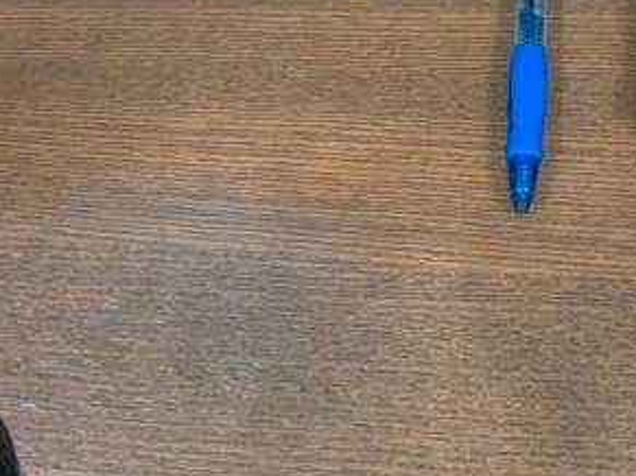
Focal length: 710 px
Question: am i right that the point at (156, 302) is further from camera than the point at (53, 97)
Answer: no

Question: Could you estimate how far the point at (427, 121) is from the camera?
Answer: The point at (427, 121) has a depth from the camera of 223 millimetres.

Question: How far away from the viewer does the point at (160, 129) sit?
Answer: The image puts the point at (160, 129) at a depth of 242 millimetres.

